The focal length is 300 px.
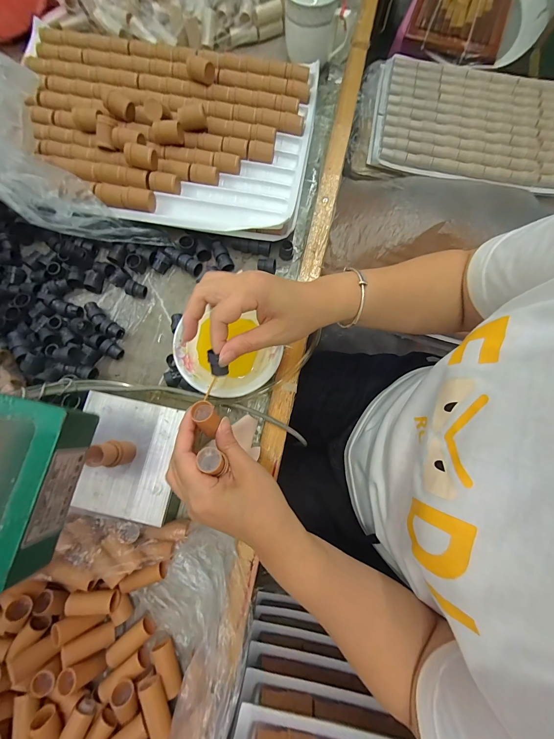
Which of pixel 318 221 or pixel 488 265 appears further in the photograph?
pixel 318 221

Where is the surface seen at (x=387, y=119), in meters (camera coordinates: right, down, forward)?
(0.253, -0.574, 0.690)

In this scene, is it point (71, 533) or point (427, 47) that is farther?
point (427, 47)

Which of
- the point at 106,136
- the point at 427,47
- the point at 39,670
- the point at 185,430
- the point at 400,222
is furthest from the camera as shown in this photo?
the point at 427,47

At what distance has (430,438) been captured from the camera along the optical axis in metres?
0.254

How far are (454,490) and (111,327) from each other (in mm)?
409

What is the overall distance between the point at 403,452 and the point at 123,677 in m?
0.364

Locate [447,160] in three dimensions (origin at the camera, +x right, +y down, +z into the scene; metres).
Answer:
(0.387, -0.473, 0.682)

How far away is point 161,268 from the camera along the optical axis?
417 mm

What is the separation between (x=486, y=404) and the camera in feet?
0.691

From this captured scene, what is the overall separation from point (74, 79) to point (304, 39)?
0.347m

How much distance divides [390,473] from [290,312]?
0.666 feet

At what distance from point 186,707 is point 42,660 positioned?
147 mm

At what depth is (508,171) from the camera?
675 millimetres

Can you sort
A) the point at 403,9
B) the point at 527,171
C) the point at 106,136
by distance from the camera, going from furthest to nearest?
the point at 403,9 → the point at 527,171 → the point at 106,136

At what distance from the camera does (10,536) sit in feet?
0.494

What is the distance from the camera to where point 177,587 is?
343 mm

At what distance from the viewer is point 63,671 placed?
289mm

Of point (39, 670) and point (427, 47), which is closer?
point (39, 670)

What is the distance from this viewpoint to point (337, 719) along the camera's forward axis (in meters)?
0.318

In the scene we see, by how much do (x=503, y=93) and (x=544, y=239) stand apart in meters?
0.818

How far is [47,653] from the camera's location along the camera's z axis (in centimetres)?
29.7

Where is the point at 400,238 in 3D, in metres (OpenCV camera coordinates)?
(0.239, -0.254, 0.584)
